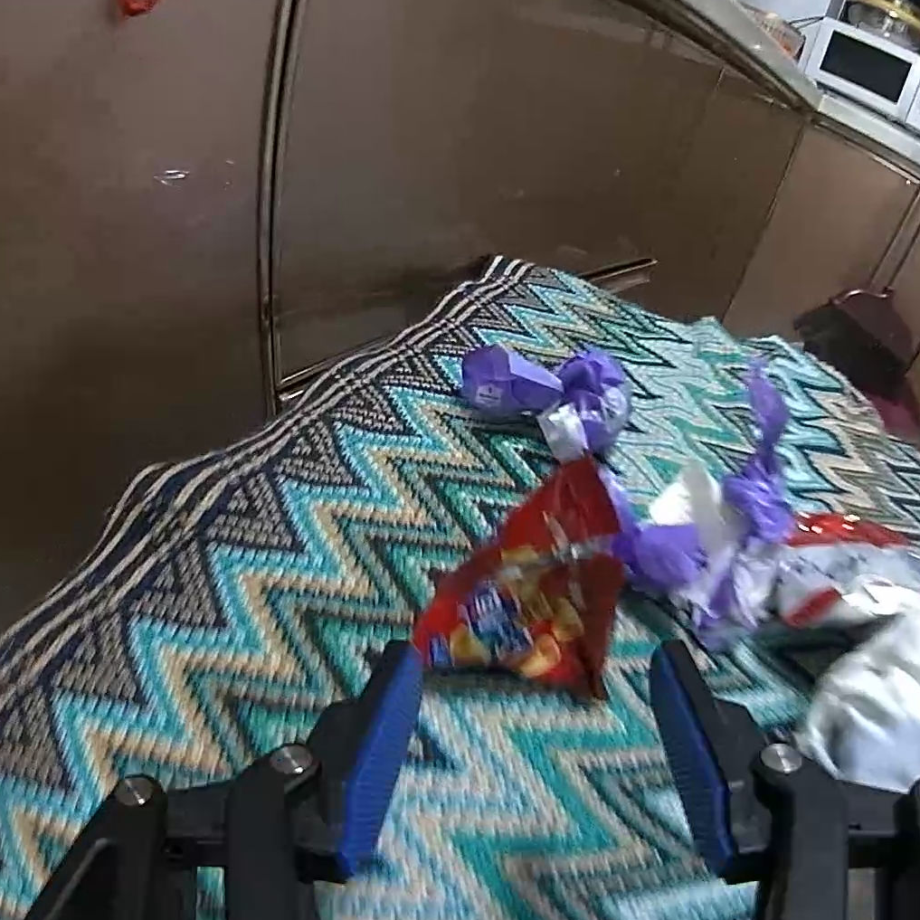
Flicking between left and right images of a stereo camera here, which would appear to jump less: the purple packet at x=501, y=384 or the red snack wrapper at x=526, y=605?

the purple packet

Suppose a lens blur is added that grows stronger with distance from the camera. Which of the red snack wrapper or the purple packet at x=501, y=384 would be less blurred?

the red snack wrapper

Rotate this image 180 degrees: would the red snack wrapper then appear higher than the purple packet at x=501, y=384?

yes

